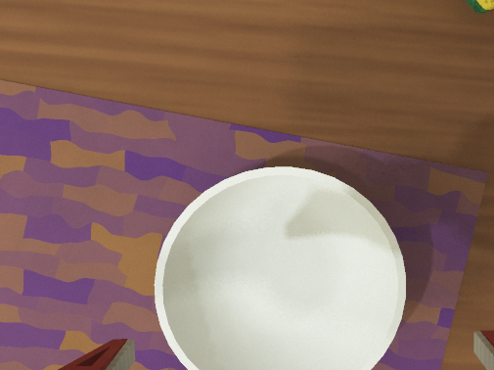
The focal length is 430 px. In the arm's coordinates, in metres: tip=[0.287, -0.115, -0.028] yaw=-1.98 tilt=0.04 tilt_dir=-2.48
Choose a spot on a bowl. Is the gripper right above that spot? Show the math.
Bowl: pixel (280, 282)
Going straight down, the gripper lands at: (295, 253)
Offset right in the image: about -0.007 m
Offset up in the image: about -0.013 m
Image right, in the arm's axes = (cos(yaw), sin(yaw)) = (cos(-1.98), sin(-1.98)) = (-0.398, -0.917)
Image up, in the arm's axes = (-sin(yaw), cos(yaw)) = (0.917, -0.398)
Move = offset right * image right + offset up * image up = -0.007 * (-0.398, -0.917) + (-0.013) * (0.917, -0.398) = (-0.009, 0.012) m
New position = tip + move = (0.287, -0.115) + (-0.009, 0.012) = (0.278, -0.103) m
Distance to move = sqrt((-0.009)^2 + 0.012^2) = 0.015 m
Lined up (within 0.02 m)? 0.015 < 0.02, so yes
